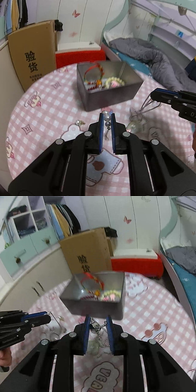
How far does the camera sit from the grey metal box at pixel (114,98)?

20.5 centimeters.

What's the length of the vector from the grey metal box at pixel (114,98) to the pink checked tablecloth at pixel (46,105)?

16.2 centimeters.

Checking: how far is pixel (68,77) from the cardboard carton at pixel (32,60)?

70.1 centimeters.

